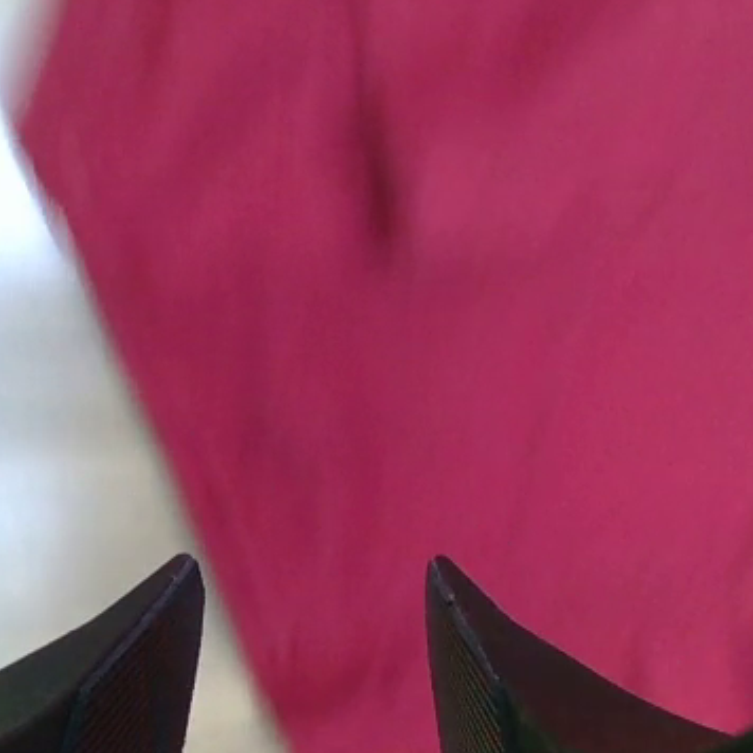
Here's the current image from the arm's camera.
Operator: Identify whether the red fabric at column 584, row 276 is left or right of the gripper in the image.
[a] left
[b] right
Robot: b
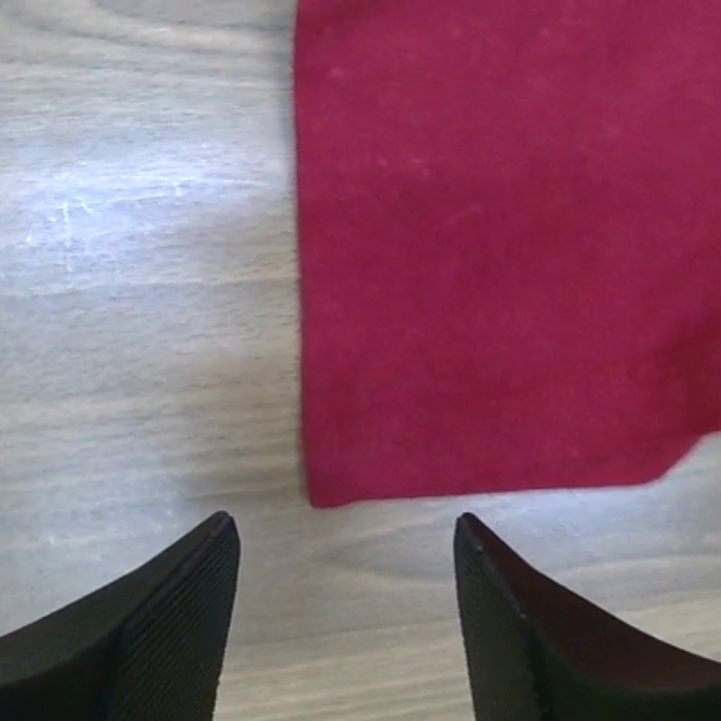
Operator: Identify whether the red fabric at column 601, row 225 is left or right of the gripper in the image.
[a] left
[b] right
Robot: b
